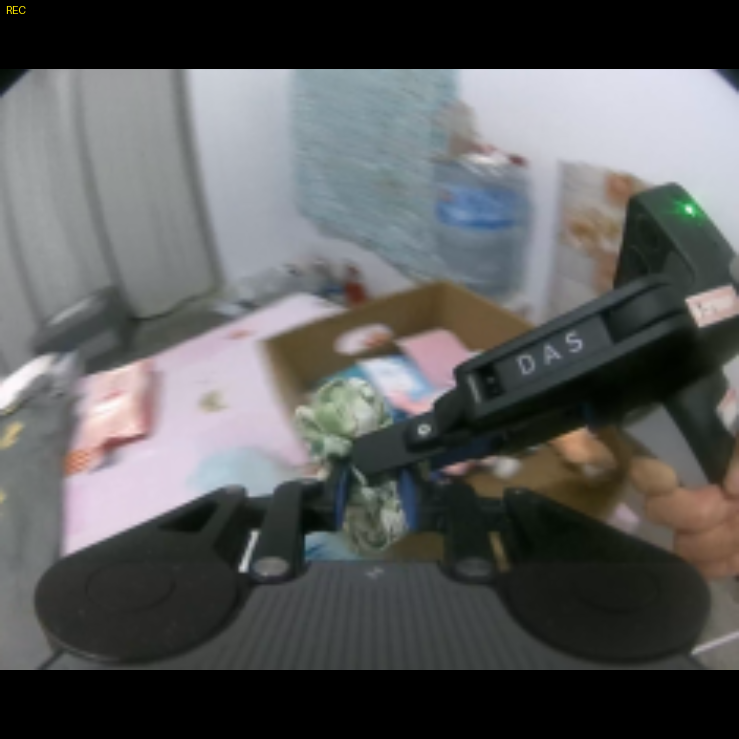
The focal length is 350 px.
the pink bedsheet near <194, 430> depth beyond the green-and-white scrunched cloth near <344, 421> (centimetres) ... 30.1
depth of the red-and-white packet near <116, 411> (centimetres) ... 42.4
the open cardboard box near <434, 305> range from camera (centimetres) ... 51.2
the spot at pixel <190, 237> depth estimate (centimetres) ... 191.0
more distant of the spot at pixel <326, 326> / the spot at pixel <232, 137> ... spot at pixel <232, 137>
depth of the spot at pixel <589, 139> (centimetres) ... 53.5
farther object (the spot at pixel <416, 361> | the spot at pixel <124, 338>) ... spot at pixel <124, 338>
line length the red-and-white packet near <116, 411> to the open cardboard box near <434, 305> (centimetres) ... 52.1
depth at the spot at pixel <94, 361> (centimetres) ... 151.2
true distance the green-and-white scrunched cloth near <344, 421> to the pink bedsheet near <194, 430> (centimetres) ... 39.1
